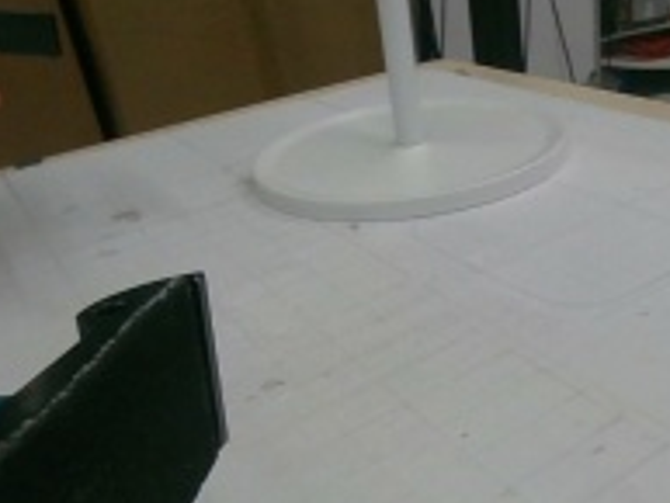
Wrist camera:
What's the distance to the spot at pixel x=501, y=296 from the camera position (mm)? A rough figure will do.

around 321 mm

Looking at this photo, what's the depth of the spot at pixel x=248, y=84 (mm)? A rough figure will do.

around 2041 mm

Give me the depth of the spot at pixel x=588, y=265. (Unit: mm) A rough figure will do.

around 332 mm

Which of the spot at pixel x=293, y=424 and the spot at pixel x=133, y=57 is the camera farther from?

the spot at pixel x=133, y=57

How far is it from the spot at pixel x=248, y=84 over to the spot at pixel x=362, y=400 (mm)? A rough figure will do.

around 1844 mm

